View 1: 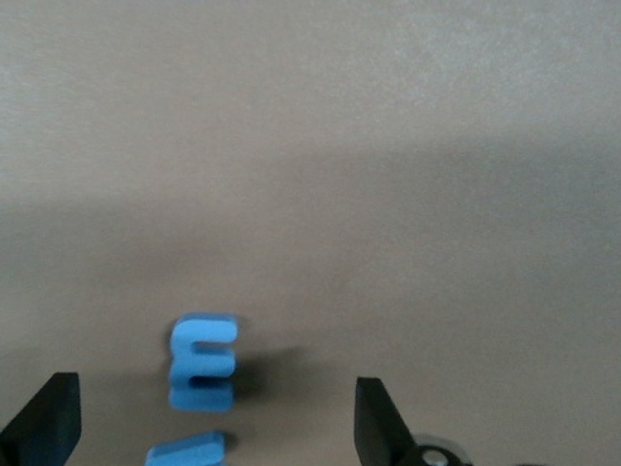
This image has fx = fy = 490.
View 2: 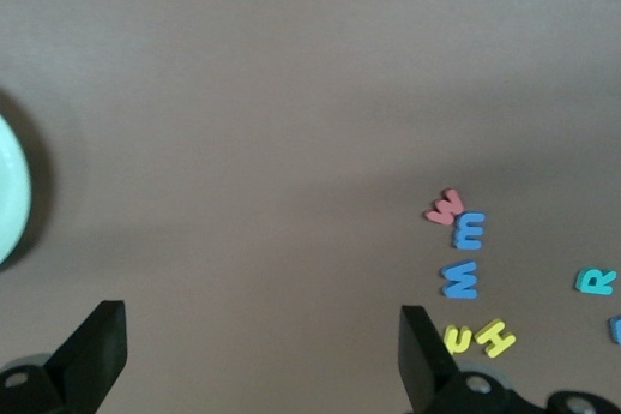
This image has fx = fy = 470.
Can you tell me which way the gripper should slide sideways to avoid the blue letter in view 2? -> left
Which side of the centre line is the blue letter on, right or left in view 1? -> left
